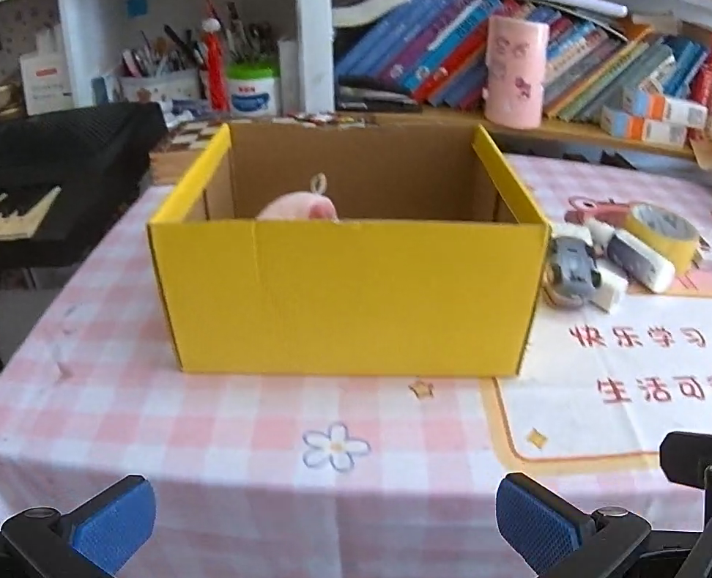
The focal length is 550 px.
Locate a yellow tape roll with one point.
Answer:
(658, 229)

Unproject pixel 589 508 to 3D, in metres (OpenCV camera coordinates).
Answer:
(0.142, 0.128, 0.289)

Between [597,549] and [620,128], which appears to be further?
[620,128]

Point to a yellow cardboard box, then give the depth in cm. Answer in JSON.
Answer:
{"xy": [351, 289], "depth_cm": 33.2}

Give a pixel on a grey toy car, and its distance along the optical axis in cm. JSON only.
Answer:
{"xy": [570, 275], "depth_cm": 42.0}

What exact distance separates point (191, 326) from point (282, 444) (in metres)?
0.098

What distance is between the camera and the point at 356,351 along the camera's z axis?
1.175ft

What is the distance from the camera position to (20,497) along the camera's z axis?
12.32 inches

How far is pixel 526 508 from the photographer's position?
0.118 metres

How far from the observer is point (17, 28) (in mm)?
926

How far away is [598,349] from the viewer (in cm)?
39.9

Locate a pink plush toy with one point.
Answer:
[299,205]

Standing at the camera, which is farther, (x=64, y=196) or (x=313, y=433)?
(x=64, y=196)

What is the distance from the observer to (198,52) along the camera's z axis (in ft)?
2.893

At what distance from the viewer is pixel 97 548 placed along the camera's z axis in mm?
99

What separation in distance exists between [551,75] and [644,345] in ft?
1.811

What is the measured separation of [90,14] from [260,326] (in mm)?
792

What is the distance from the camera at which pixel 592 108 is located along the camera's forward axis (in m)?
0.810

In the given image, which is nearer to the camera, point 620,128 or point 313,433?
point 313,433

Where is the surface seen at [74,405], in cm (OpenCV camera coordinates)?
(-19.5, 7.7, 33.7)
